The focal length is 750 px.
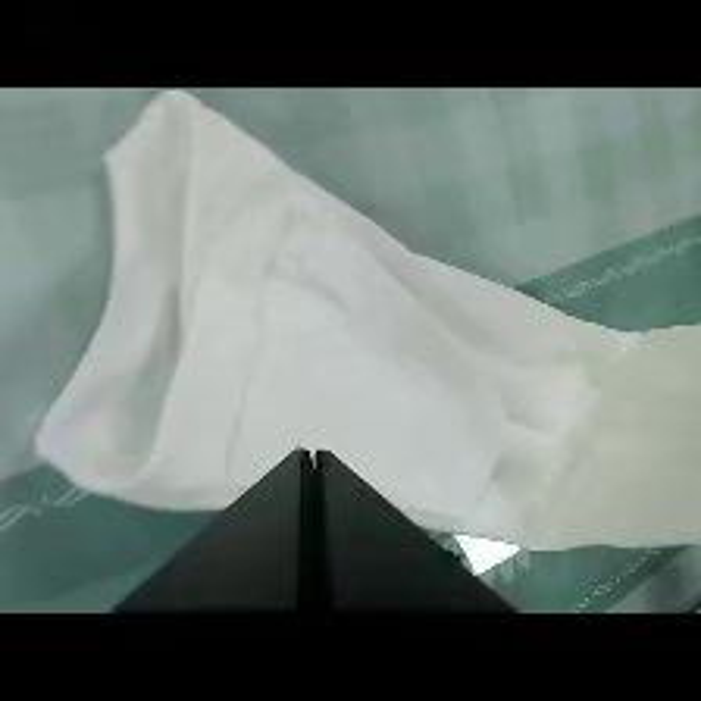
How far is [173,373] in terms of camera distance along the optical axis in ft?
1.218

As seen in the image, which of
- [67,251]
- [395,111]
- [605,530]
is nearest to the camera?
[67,251]

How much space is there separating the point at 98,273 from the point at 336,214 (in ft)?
0.436

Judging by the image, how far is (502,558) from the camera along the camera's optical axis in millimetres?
509

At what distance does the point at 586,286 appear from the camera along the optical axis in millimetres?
547

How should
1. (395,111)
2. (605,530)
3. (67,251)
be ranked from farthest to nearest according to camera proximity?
(605,530) > (395,111) > (67,251)

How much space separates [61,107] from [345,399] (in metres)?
0.205

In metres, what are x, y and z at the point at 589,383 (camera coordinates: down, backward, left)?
(0.015, -0.534, -0.187)

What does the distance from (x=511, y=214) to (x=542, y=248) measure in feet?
0.126

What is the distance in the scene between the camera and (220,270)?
0.380m

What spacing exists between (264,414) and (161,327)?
0.072m

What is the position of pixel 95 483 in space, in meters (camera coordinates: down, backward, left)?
(0.057, -0.353, 0.108)

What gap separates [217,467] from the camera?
0.382 metres

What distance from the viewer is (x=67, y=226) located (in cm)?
33.7

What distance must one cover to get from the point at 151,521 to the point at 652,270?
0.434 meters

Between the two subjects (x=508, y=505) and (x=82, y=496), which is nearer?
(x=82, y=496)

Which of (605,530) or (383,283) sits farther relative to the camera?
(605,530)

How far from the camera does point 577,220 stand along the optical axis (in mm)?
536

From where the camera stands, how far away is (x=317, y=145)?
40.5 centimetres

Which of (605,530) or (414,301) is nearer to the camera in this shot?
(414,301)

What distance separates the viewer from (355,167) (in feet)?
1.383

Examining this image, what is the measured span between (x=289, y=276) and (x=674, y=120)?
1.244ft

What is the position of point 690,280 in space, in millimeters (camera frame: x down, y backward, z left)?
(-68, -622, -301)
